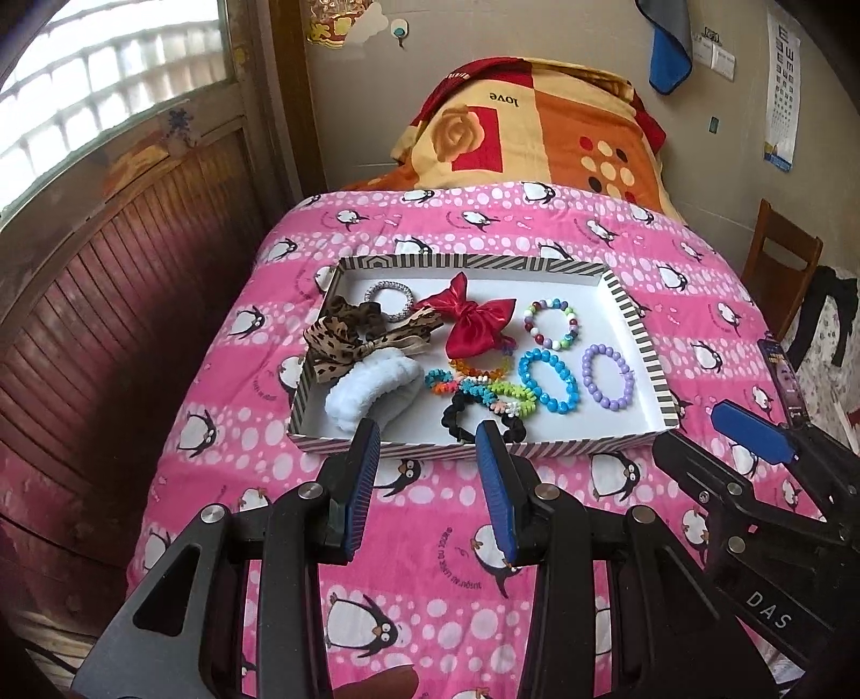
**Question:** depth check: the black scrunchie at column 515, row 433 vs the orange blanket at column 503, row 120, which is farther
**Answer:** The orange blanket

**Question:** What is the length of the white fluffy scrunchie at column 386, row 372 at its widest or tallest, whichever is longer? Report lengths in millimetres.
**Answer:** 81 mm

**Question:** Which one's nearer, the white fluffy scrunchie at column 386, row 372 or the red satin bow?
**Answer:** The white fluffy scrunchie

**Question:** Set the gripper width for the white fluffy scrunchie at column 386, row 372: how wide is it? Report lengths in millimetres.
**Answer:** 53 mm

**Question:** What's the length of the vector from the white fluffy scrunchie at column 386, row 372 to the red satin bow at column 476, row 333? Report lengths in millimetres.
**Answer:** 93 mm

